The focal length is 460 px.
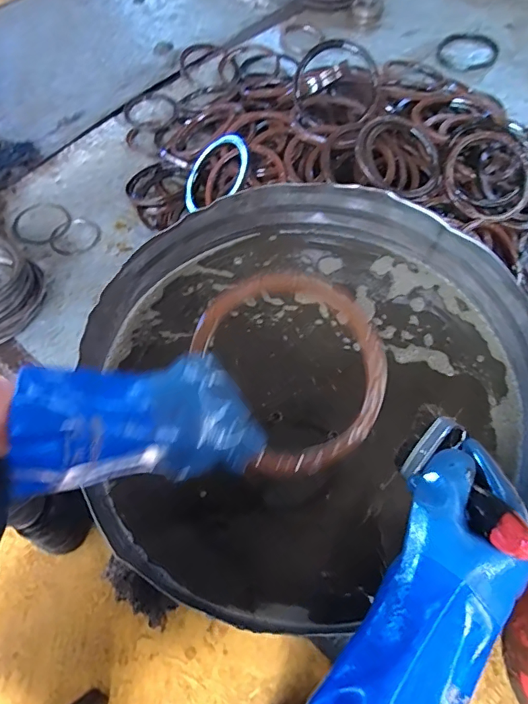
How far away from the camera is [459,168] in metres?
1.041

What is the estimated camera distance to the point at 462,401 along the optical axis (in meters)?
0.608

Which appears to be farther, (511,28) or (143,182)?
(511,28)

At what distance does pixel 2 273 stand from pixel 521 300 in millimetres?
1019

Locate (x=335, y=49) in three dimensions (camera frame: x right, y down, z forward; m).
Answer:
(0.158, -0.665, 1.018)

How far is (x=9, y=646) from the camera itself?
0.746 meters

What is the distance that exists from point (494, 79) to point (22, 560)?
1.770 m

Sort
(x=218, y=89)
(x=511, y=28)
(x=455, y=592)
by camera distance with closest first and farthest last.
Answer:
(x=455, y=592) → (x=218, y=89) → (x=511, y=28)

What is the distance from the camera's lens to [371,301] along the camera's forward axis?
67.5cm

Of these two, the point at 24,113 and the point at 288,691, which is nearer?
the point at 288,691

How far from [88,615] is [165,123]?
1170mm

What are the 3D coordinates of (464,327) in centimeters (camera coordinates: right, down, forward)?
(28.3, -3.4, 65.2)

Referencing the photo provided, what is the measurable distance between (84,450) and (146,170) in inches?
38.38

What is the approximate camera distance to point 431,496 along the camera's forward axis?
0.333 metres

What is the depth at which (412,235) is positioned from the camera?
2.230ft

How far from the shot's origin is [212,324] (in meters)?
0.456

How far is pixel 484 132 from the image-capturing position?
98.0cm

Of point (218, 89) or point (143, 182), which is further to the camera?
point (218, 89)

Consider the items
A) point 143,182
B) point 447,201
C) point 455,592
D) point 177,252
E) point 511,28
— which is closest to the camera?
point 455,592

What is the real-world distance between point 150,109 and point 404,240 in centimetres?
92.6

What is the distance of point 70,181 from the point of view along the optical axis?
3.858ft

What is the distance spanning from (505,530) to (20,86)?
172.3 cm

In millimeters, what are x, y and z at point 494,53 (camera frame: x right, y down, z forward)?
(733, -946, 1468)
